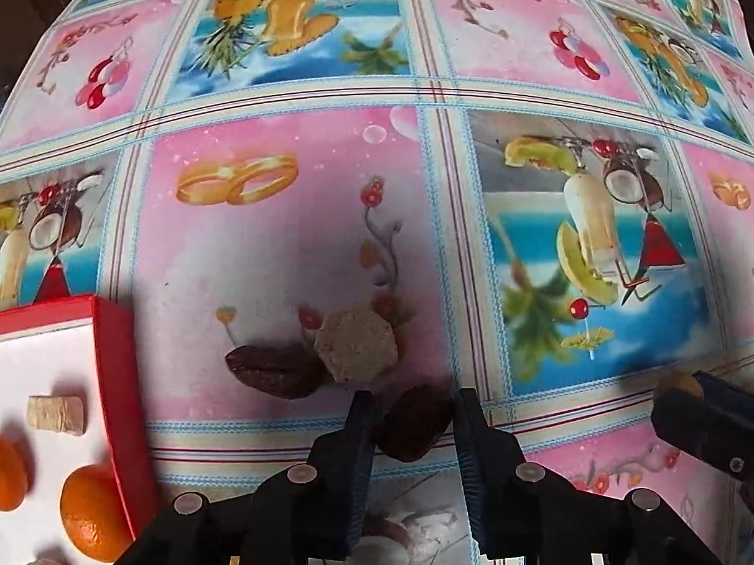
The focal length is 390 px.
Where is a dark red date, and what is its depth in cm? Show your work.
Location: (414, 428)
Endpoints: (394, 402), (439, 437)
Apparent size = sqrt((439 - 394)**2 + (437 - 402)**2) = 57 px
Real size ~ 1.9 cm
Depth = focal length * real size / apparent size = 390 * 1.9 / 57 = 13.0 cm
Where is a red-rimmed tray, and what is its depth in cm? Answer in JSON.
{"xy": [117, 375], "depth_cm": 10.6}
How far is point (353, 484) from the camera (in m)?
0.08
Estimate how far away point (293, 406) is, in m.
0.12
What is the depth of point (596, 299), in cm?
15.0
